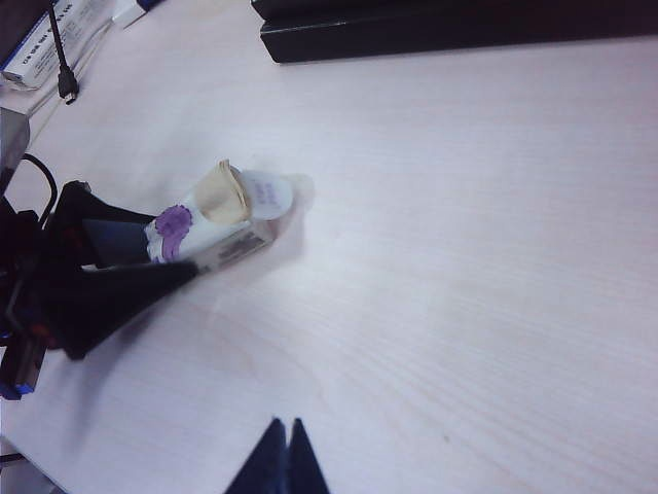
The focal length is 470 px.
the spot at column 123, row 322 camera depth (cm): 27.5
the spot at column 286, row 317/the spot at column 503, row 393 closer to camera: spot at column 503, row 393
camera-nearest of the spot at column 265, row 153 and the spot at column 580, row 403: spot at column 580, row 403
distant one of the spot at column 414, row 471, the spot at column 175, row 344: spot at column 175, row 344
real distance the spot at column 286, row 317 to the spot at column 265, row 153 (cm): 13.1
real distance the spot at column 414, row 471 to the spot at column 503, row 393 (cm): 4.9
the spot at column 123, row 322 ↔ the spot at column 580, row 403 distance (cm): 23.8
